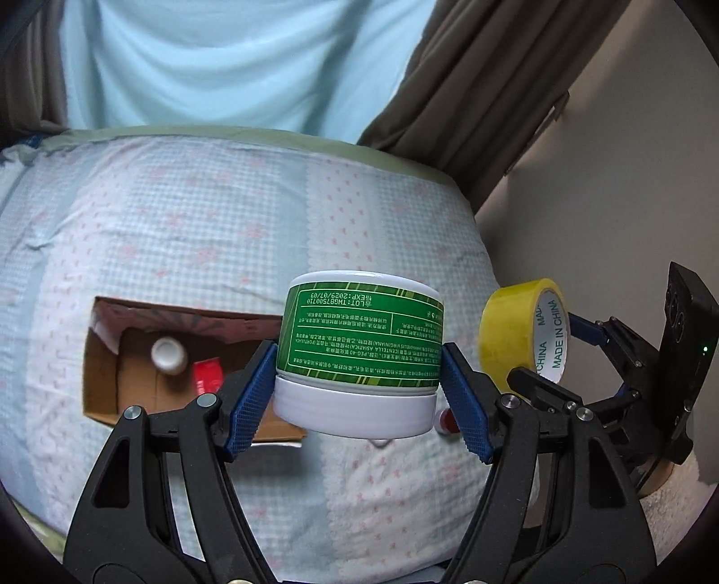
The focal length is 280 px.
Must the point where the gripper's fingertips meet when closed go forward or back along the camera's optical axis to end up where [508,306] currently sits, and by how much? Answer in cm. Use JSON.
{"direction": "forward", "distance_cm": 4.4}

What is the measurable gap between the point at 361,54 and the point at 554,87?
604mm

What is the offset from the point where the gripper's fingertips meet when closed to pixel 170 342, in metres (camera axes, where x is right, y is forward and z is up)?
(-0.274, 0.194, -0.062)

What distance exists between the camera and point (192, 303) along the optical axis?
0.40 meters

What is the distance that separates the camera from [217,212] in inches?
19.54

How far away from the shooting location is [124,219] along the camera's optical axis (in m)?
0.41

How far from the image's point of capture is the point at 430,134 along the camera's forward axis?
2.443 feet

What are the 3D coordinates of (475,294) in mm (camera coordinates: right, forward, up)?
(279, 630, -47)

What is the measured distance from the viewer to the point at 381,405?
8.5 cm

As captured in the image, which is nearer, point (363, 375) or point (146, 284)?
point (363, 375)

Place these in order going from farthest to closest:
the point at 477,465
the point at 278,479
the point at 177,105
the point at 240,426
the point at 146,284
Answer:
the point at 177,105 → the point at 477,465 → the point at 146,284 → the point at 278,479 → the point at 240,426

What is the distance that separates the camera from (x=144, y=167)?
1.551 feet

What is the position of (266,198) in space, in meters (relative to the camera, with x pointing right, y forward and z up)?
(-0.201, 0.553, 0.163)

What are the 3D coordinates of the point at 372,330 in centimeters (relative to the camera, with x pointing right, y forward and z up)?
(0.4, 8.9, -1.8)

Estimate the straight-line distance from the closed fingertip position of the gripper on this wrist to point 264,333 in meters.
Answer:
0.30

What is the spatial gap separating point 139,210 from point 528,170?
3.562ft

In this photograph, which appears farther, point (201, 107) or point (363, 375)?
point (201, 107)

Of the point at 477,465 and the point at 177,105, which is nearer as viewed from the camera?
the point at 477,465

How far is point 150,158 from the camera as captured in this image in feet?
1.60

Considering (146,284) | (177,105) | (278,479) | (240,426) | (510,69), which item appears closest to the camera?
(240,426)

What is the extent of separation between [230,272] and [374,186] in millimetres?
414

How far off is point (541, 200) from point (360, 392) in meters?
0.89

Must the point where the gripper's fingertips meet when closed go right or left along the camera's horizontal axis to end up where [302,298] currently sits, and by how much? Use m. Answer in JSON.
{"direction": "left", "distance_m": 0.021}

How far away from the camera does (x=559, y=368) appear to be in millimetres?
193

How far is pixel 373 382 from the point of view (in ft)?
0.28

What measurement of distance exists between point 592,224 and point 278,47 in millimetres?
1037

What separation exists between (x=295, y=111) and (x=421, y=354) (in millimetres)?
974
